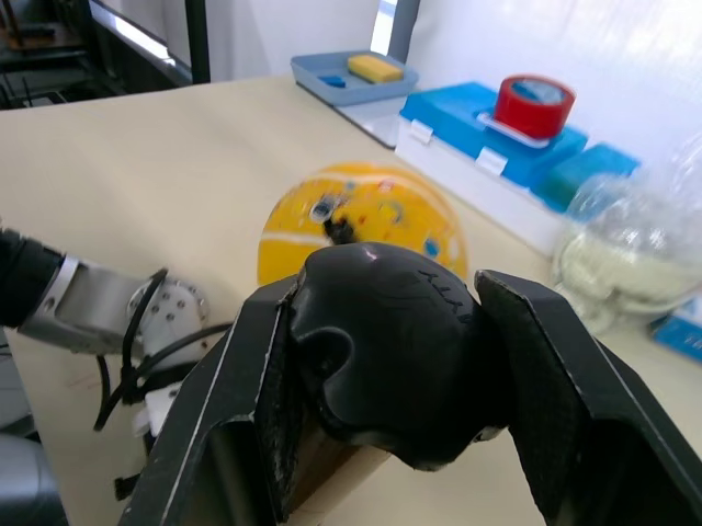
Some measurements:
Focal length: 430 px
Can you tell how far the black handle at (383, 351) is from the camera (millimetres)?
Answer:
70
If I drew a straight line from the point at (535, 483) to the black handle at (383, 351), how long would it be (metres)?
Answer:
0.032
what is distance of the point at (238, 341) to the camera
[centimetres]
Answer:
6.6
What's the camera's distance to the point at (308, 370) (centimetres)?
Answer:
7.1
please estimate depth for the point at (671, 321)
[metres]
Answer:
0.416
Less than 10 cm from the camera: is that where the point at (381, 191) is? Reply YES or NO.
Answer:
NO
